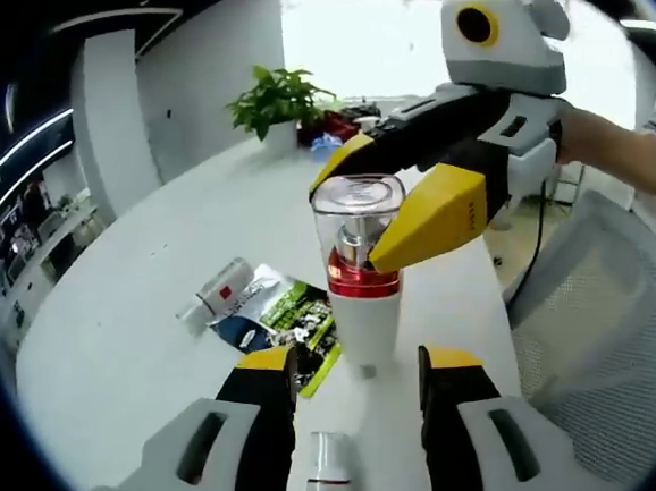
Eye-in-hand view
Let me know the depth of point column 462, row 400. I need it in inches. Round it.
From where the picture was taken, point column 462, row 400 is about 2 in away.
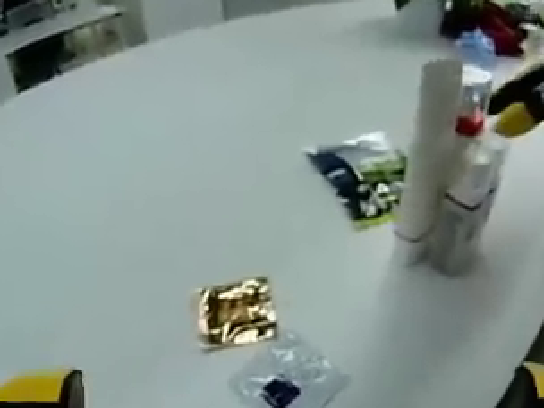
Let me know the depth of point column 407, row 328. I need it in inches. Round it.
From where the picture was taken, point column 407, row 328 is about 11 in away.
